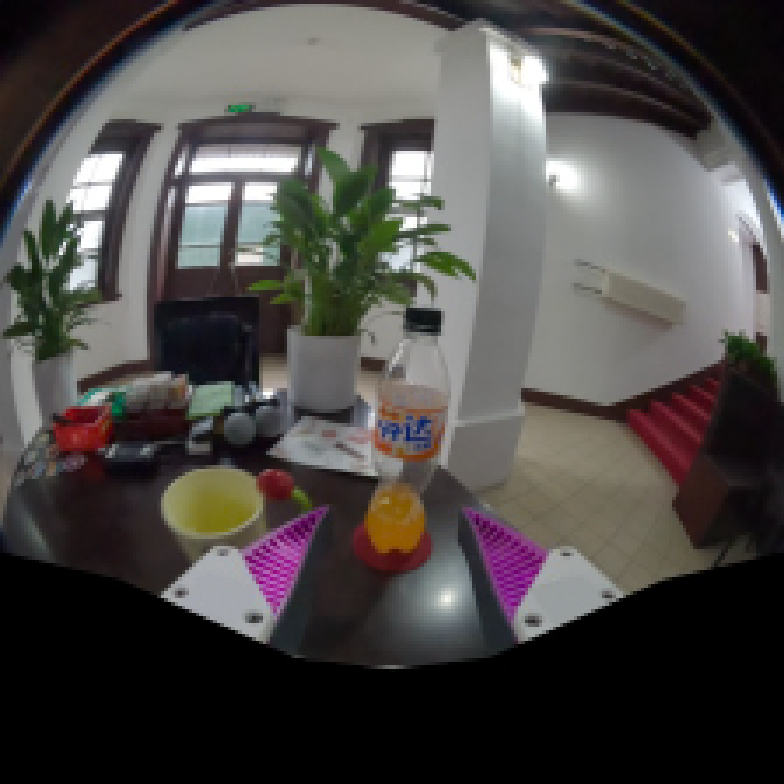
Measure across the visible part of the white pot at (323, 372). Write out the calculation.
Actual span ≈ 13.4 cm
Edges: (288, 369), (355, 369)
Apparent span = 355 - 288 = 67 px
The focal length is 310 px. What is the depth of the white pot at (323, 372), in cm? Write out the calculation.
Depth = focal length · actual span / apparent span = 310 · 13.4 / 67 = 62.0 cm
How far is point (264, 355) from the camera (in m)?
3.621
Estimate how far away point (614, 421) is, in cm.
267.1
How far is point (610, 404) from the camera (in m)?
2.657
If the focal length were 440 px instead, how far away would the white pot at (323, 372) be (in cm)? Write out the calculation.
Depth = focal length · actual span / apparent span = 440 · 13.4 / 67 = 88.0 cm
